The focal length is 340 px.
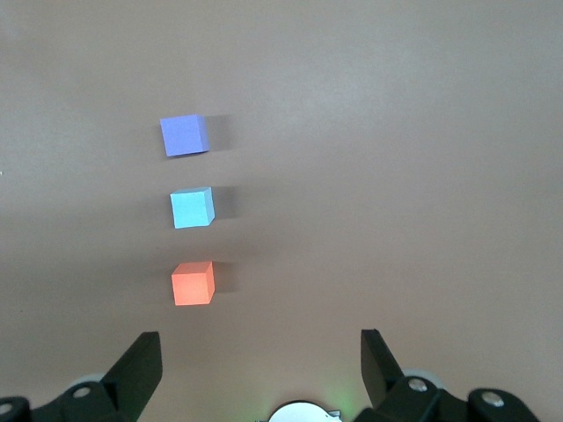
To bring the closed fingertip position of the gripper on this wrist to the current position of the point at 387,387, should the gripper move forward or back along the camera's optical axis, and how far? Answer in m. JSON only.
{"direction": "back", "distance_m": 0.050}

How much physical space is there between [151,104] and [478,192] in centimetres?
62.2

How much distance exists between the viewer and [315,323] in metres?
0.699

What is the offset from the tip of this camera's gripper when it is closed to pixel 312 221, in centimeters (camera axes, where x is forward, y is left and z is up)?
(48.5, -6.6, 4.3)

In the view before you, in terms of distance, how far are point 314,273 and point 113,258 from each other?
39.2 cm

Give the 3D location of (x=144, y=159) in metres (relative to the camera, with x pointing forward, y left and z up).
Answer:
(0.616, 0.252, 0.096)

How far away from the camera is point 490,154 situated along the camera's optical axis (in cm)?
62.5

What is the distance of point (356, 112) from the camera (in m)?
0.604

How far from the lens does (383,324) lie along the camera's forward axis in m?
0.702

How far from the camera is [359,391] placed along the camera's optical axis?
29.11 inches

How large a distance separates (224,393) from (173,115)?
584 mm

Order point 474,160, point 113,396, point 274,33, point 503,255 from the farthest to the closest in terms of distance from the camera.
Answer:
1. point 503,255
2. point 474,160
3. point 274,33
4. point 113,396

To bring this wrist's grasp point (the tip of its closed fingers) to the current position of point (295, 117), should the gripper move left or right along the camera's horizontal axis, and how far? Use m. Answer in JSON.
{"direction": "right", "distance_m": 0.031}

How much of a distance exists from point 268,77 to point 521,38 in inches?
17.27

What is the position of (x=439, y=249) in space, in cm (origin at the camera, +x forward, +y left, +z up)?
(66.6, -30.6, -7.3)

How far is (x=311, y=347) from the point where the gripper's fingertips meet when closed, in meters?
0.596

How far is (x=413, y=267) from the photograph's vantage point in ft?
2.212

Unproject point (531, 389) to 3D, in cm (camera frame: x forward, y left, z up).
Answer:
(74.6, -54.8, -39.1)

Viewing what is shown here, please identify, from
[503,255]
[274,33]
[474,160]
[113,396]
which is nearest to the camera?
[113,396]

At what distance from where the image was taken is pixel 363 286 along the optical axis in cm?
68.1

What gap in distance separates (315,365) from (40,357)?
577 millimetres

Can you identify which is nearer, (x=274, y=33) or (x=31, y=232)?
(x=274, y=33)

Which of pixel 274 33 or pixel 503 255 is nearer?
pixel 274 33

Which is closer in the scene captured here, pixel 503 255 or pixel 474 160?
pixel 474 160

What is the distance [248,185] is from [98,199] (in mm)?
280

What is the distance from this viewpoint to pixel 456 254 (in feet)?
2.196

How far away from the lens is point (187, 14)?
1.840ft
